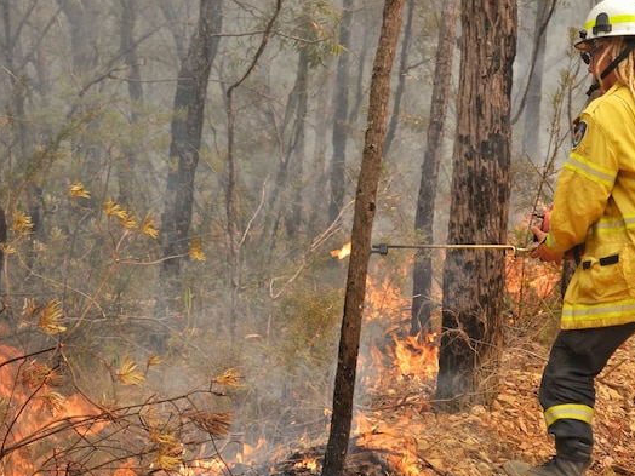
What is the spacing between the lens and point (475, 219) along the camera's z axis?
16.1 ft

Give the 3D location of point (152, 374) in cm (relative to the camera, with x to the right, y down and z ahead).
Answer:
(-164, 136, 804)

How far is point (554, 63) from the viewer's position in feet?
120

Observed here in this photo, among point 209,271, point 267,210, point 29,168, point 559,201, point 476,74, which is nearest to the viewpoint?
point 559,201

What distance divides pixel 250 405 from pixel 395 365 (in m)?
1.29

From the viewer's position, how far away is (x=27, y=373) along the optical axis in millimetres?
3251

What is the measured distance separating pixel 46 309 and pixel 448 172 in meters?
20.5

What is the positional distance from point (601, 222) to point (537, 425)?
1.64 m

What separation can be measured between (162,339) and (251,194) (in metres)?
6.85

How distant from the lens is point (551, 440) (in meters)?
4.64

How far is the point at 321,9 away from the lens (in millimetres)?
12165

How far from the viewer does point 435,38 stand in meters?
18.9

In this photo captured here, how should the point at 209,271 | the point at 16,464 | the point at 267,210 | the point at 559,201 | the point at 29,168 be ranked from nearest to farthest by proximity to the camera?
the point at 559,201, the point at 16,464, the point at 29,168, the point at 209,271, the point at 267,210

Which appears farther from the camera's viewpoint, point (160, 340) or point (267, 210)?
point (267, 210)

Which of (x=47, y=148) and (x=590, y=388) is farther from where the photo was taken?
(x=47, y=148)

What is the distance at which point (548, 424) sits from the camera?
383 cm

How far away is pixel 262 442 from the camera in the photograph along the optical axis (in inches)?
207

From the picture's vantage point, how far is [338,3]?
23.8 meters

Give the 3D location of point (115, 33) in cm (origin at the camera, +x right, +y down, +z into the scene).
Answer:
(-604, -616, 2392)

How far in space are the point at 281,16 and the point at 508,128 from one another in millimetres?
9974

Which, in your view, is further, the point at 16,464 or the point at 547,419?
the point at 16,464

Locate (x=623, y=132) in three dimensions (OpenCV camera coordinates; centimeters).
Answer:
(143, -49, 356)

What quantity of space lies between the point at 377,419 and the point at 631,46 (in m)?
2.56
